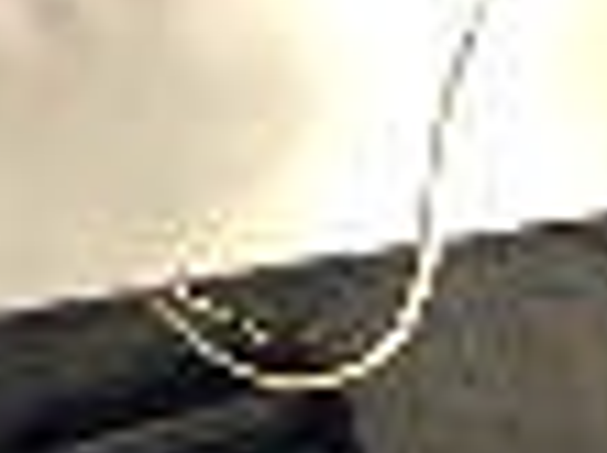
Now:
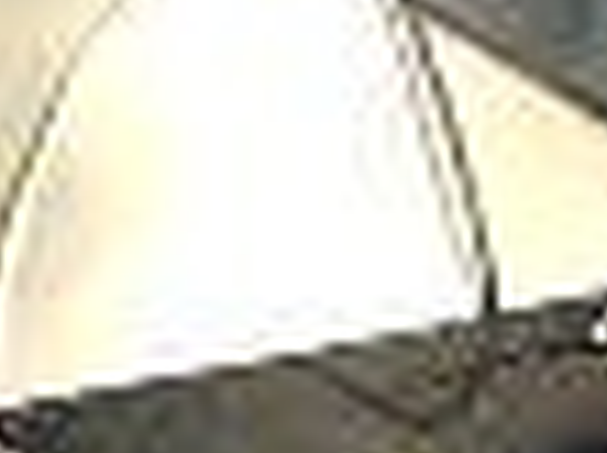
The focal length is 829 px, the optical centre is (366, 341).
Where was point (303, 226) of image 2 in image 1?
out of view
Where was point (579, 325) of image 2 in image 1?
out of view
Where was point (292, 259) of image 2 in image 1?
out of view
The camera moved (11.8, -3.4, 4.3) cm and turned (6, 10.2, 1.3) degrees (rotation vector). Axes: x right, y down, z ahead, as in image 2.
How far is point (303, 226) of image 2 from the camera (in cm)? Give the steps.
In image 1: out of view, so can't triangulate
Depth ≈ 39.2 cm
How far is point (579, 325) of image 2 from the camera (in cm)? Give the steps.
In image 1: out of view, so can't triangulate
Depth ≈ 141.3 cm
